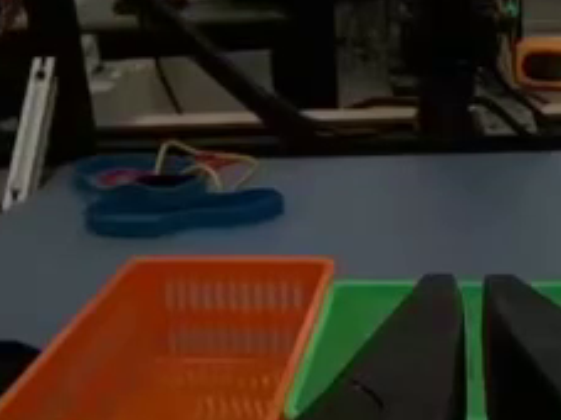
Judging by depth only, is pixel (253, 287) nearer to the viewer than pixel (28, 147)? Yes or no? Yes.
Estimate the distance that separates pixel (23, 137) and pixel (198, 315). 36.9 centimetres.
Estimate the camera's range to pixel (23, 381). 33.7 centimetres.
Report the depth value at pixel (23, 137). 74.5 centimetres.
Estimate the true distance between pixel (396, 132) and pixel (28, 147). 33.8 centimetres.
